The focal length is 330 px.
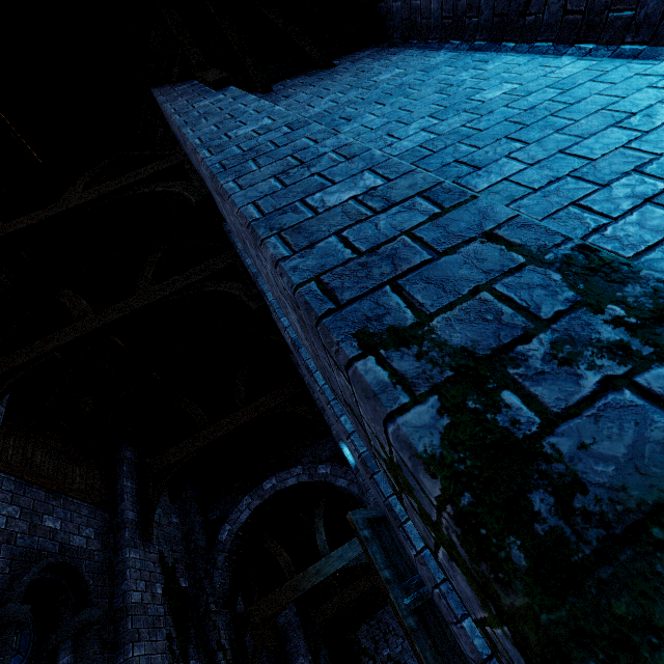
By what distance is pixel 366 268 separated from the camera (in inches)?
42.9

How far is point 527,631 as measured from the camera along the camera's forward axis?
499 millimetres

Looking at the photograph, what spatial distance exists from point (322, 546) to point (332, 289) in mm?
10147

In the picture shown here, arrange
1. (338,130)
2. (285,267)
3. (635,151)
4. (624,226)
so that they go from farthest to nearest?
(338,130) > (635,151) > (624,226) > (285,267)

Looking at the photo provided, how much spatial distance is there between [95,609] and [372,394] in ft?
22.7

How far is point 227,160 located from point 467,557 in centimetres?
229

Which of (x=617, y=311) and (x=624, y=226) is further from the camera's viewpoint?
(x=624, y=226)

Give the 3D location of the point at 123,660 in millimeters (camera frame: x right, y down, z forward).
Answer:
(-3258, 5142, 5199)

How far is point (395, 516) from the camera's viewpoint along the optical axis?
230cm

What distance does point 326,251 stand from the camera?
3.94ft

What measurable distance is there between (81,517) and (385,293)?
774cm

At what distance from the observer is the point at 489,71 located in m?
3.00

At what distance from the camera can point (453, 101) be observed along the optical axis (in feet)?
8.87

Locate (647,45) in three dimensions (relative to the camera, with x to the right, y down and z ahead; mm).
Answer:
(2308, -2096, 2426)

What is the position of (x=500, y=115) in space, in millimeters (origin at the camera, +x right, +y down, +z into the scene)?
(1180, -1514, 2324)

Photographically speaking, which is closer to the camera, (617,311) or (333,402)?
(617,311)

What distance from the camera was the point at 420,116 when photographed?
2.64 m

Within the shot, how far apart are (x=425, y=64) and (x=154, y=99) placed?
13.4 feet

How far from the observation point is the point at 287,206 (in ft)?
4.91

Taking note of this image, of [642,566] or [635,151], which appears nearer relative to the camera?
[642,566]

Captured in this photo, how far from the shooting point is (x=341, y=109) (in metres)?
3.22

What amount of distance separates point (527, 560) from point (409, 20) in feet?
19.0

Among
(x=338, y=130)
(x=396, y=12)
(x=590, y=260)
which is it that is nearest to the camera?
(x=590, y=260)
